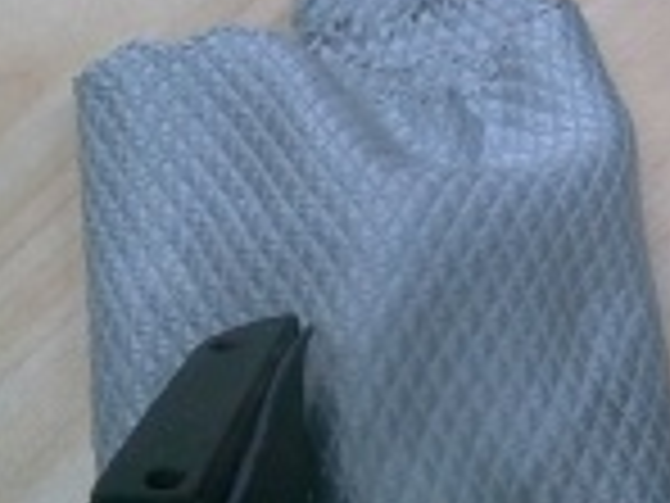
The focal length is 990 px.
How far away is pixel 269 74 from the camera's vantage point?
12.1 centimetres

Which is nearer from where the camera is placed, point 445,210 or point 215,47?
point 445,210

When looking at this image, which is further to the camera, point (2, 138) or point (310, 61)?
point (2, 138)

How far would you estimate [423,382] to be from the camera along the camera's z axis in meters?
0.096

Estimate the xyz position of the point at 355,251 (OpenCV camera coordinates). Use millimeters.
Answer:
(2, 0, 102)

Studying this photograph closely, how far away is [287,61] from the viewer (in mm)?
123

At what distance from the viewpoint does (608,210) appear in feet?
0.366

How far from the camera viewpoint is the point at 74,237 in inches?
5.78

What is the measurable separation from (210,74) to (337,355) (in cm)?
4.3

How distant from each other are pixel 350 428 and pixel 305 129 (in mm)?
36

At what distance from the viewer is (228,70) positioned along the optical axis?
12.3 cm

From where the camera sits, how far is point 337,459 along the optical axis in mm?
96

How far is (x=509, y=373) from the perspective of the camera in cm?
9.7

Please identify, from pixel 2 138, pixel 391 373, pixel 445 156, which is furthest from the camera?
pixel 2 138

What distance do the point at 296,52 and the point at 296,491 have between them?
0.193 ft

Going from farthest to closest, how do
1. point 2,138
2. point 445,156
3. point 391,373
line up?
point 2,138, point 445,156, point 391,373

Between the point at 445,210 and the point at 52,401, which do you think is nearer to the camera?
the point at 445,210

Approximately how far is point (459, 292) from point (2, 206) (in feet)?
0.263

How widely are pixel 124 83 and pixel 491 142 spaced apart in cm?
4.7

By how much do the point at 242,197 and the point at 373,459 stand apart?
3.5 cm

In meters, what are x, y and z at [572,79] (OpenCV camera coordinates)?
(0.032, -0.023, 0.130)

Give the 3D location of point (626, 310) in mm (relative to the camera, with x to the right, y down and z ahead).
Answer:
(32, 6, 106)

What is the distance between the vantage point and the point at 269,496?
0.082 metres
